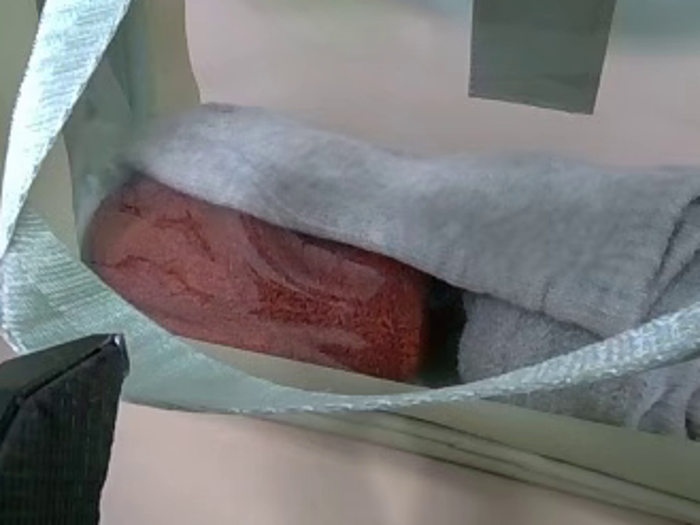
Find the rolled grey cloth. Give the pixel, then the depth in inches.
(560,256), 6.9 inches

